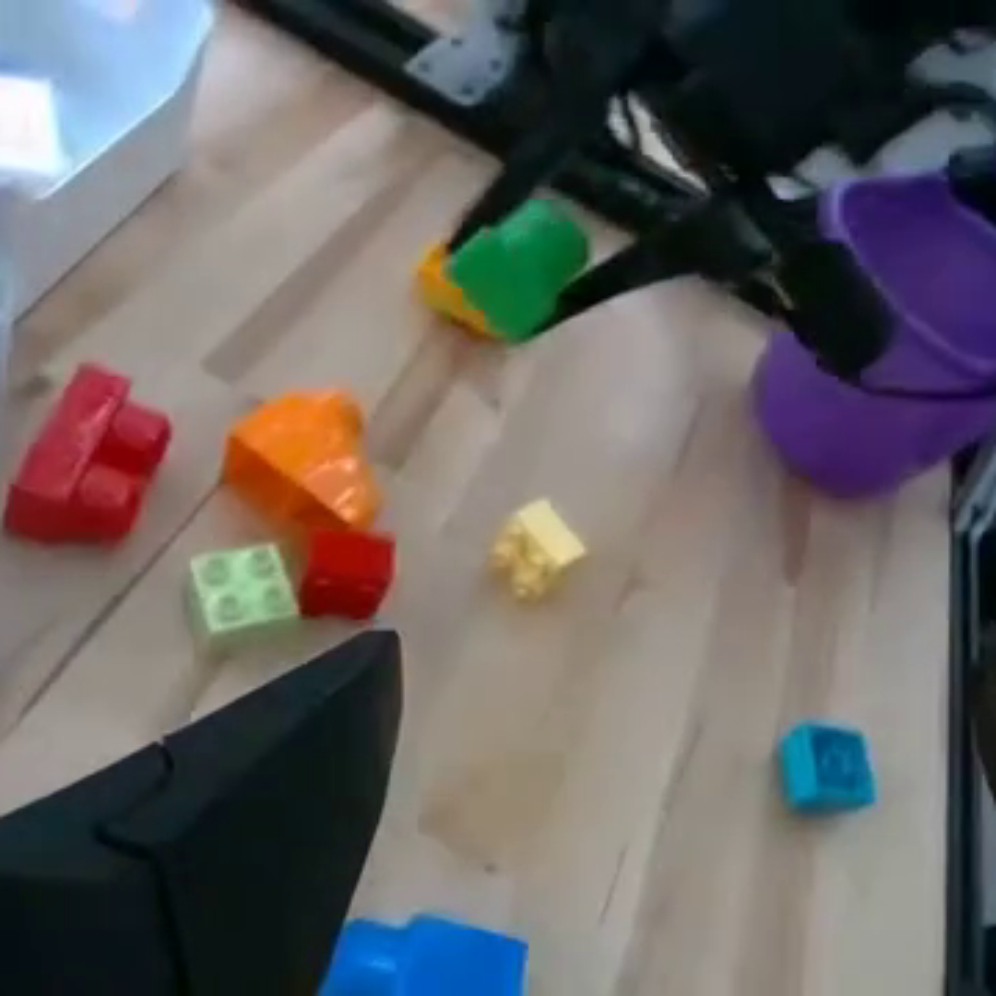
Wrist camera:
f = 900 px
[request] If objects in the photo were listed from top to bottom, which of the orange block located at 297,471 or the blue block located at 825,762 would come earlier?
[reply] the orange block
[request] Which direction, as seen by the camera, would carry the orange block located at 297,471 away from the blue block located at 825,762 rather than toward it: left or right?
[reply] left
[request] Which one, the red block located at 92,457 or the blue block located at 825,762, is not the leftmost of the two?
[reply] the blue block
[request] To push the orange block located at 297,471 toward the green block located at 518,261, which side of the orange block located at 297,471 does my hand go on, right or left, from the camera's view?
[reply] left
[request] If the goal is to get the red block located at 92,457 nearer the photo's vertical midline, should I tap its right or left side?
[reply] left
